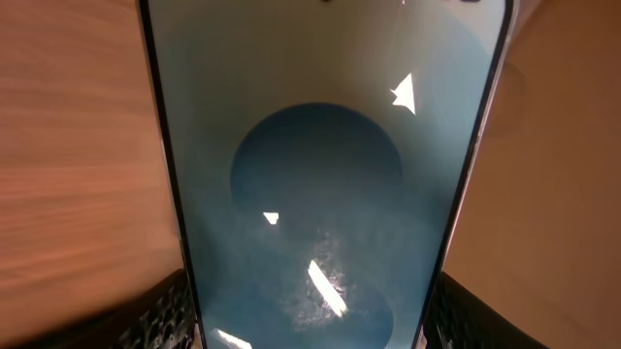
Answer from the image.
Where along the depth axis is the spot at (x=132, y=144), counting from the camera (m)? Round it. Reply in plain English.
The spot at (x=132, y=144) has a depth from the camera of 0.25 m.
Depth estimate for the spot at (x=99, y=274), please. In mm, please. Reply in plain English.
Looking through the camera, the spot at (x=99, y=274) is about 319 mm away.
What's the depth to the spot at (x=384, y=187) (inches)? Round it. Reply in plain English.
In camera coordinates, the spot at (x=384, y=187) has a depth of 3 in.
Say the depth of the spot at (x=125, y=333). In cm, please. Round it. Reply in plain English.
The range from the camera to the spot at (x=125, y=333) is 6 cm.
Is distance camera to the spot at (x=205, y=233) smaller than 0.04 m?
no
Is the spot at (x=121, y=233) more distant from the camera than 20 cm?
yes
